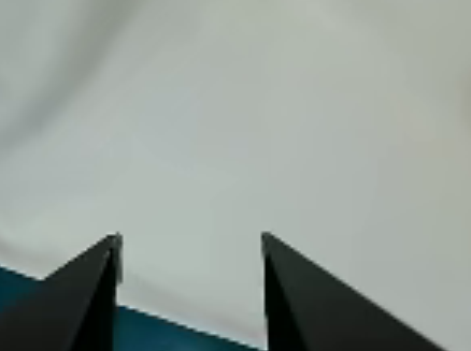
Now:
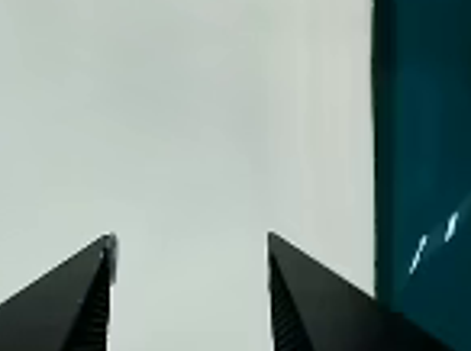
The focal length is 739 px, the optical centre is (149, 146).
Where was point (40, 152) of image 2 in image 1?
[206, 88]
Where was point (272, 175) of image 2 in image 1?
[450, 148]
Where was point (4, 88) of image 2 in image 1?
[186, 18]
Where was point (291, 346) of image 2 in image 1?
on the gripper
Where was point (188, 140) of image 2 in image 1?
[370, 100]
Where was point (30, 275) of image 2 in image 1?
[162, 206]
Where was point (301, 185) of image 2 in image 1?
out of view
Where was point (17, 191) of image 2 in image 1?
[171, 122]
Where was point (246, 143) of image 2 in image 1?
[432, 112]
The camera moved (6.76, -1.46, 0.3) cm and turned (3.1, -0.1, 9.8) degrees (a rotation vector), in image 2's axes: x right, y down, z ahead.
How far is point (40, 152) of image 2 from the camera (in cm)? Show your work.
In image 1: (206, 88)
Lens distortion: small
Corrected for the turn = (206, 88) rotated by (-3.1, 0.1, -9.8) degrees = (200, 119)
Shift in x = 200 - 40 = 160 px
Pixels from centre = 200 - 149 = 51 px
Depth = (focal length * move right - pixels from centre * move ahead) / shift = (739 * 6.76 - 51 * 0.3) / 160 = (4995.64 - 15.3) / 160 = 4980.34 / 160 = 31.1 cm
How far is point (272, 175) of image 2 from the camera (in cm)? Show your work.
In image 1: (450, 148)
Lens distortion: small
Corrected for the turn = (450, 148) rotated by (-3.1, 0.1, -9.8) degrees = (451, 136)
Shift in x = 451 - 272 = 179 px
Pixels from centre = 451 - 149 = 302 px
Depth = (focal length * move right - pixels from centre * move ahead) / shift = (739 * 6.76 - 302 * 0.3) / 179 = (4995.64 - 90.6) / 179 = 4905.04 / 179 = 27.4 cm
